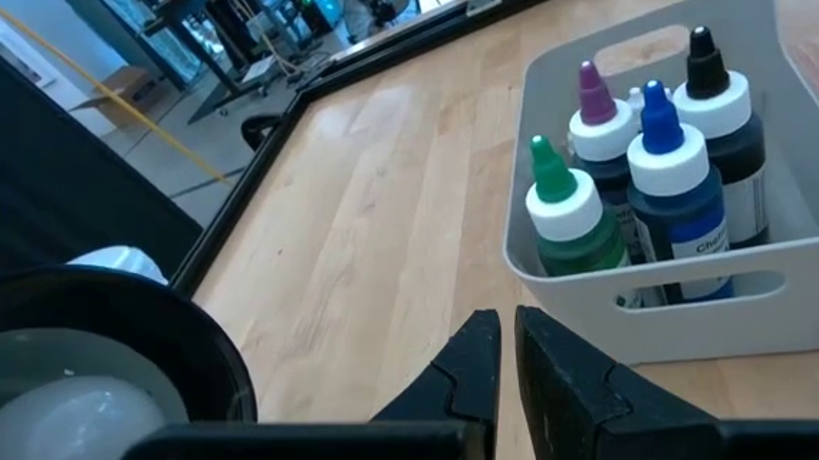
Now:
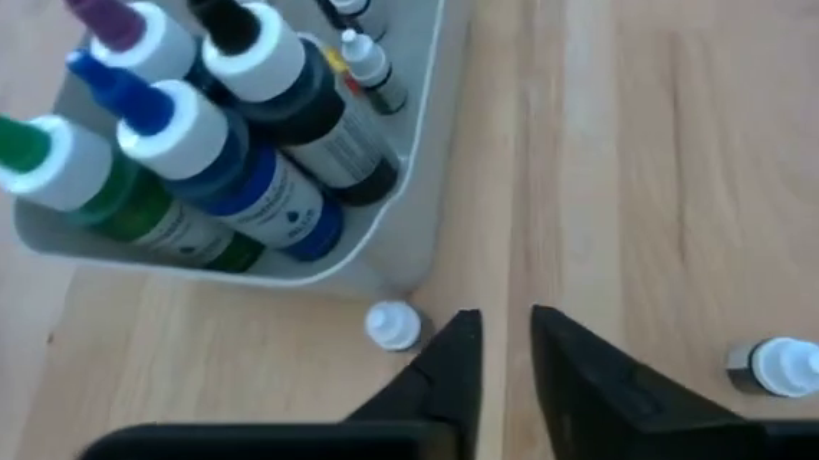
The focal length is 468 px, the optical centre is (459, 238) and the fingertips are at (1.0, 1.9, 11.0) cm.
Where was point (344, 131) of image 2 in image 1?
[751, 183]
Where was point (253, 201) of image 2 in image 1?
[712, 229]
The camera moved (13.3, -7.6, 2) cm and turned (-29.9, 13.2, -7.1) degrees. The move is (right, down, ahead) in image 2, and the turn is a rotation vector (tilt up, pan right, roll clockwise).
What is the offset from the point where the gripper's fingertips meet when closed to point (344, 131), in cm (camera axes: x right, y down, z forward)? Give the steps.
Same point in image 1: (751, 183)
Lens distortion: small
With the camera's turn undone = (751, 183) rotated by (29.9, -13.2, 7.1) degrees = (677, -46)
Disparity in x = 677 − 344 = 333 px
Pixels from centre = 677 − 459 = 218 px
Depth = (focal length × move right − pixels from centre × move ahead) ÷ disparity = (468 × 13.3 − 218 × 2) ÷ 333 = (6224.4 − 436) ÷ 333 = 5788.4 ÷ 333 = 17.4 cm
Right of the camera = (x − centre x) × depth ÷ focal length = (344 − 459) × 17.4 ÷ 468 = -4.3 cm
Down from the camera = (y − centre y) × depth ÷ focal length = (131 − 238) × 17.4 ÷ 468 = -4.0 cm
Offset = (right, down, depth) − fingertips = (-4.3, -4.0, 17.4) − (1.0, 1.9, 11.0) = (-5.3, -5.9, 6.4) cm
Between the fingers? no
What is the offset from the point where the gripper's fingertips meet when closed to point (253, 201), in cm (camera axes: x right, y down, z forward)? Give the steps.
Same point in image 1: (712, 229)
Lens distortion: small
With the camera's turn undone = (712, 229) rotated by (29.9, -13.2, 7.1) degrees = (623, 0)
Disparity in x = 623 − 253 = 370 px
Pixels from centre = 623 − 459 = 164 px
Depth = (focal length × move right − pixels from centre × move ahead) ÷ disparity = (468 × 13.3 − 164 × 2) ÷ 370 = (6224.4 − 328) ÷ 370 = 5896.4 ÷ 370 = 15.9 cm
Right of the camera = (x − centre x) × depth ÷ focal length = (253 − 459) × 15.9 ÷ 468 = -7.0 cm
Down from the camera = (y − centre y) × depth ÷ focal length = (201 − 238) × 15.9 ÷ 468 = -1.3 cm
Offset = (right, down, depth) − fingertips = (-7.0, -1.3, 15.9) − (1.0, 1.9, 11.0) = (-8.0, -3.2, 4.9) cm
Between the fingers? no
